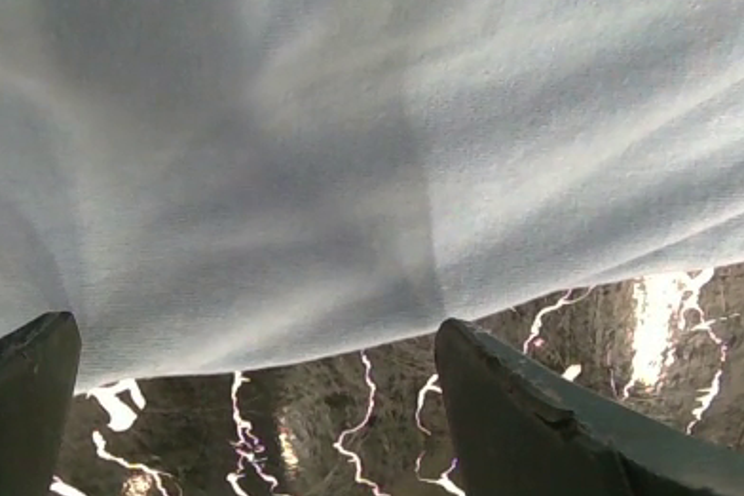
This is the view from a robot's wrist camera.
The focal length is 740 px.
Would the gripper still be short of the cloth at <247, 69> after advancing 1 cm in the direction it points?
Yes
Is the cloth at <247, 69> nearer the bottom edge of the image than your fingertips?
No
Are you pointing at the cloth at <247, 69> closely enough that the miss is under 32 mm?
No
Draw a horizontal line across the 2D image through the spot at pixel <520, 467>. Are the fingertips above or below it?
Above
